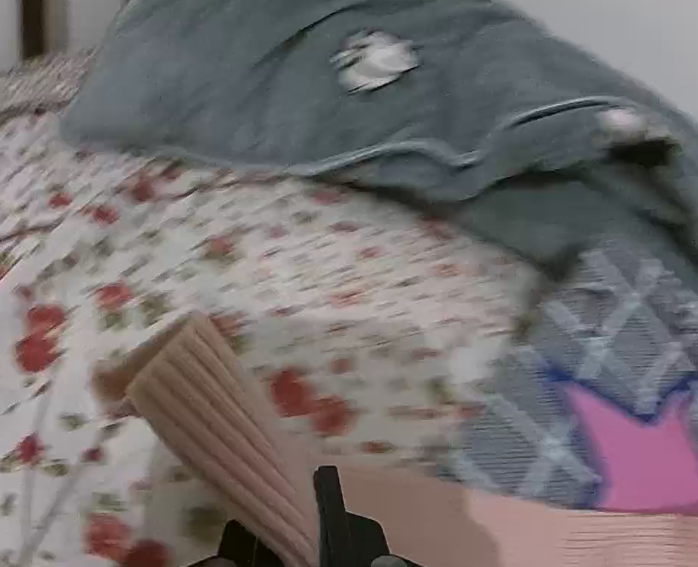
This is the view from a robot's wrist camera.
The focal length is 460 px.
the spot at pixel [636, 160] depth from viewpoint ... 10.2 inches.
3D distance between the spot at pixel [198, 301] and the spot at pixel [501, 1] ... 19.1 inches.
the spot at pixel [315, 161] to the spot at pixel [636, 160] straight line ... 9.3 inches.
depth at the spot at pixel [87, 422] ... 5.9 inches.
